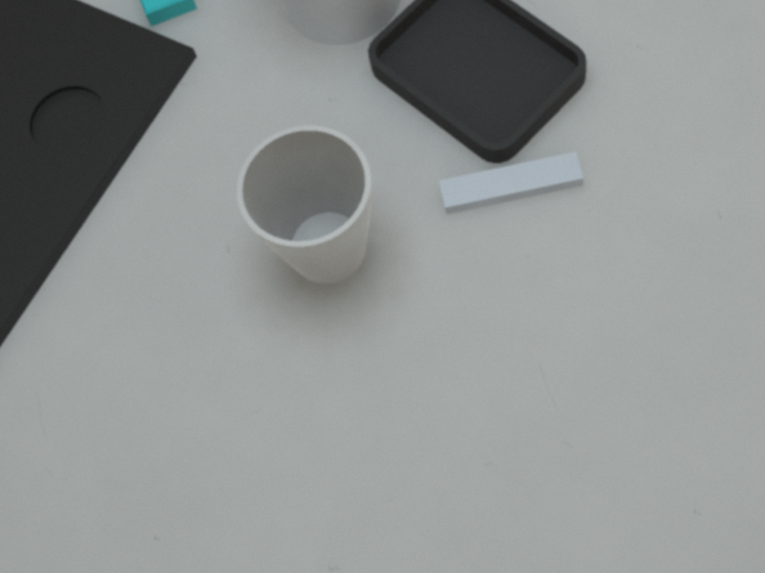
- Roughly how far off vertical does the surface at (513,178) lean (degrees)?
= 90
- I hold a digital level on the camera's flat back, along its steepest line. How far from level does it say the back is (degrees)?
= 24
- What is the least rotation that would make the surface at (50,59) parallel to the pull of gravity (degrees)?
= 90
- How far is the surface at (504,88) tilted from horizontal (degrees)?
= 0
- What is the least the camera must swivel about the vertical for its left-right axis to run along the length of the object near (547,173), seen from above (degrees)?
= 10
